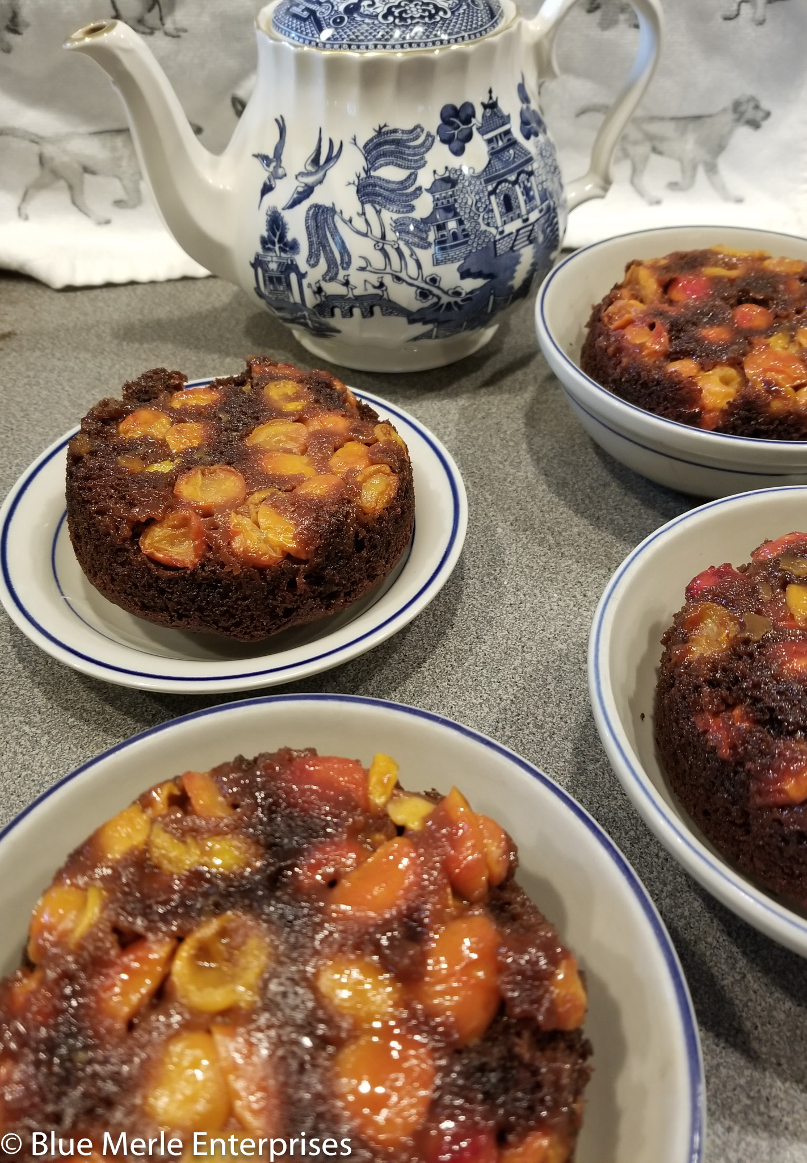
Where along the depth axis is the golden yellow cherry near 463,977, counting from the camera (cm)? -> roughly 22.6 cm
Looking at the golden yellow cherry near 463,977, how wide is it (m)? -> roughly 0.015 m
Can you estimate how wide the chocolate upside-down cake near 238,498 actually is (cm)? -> roughly 10.4 cm
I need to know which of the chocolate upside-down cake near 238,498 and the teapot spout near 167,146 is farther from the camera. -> the teapot spout
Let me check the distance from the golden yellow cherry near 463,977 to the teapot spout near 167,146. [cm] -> roughly 31.2 cm
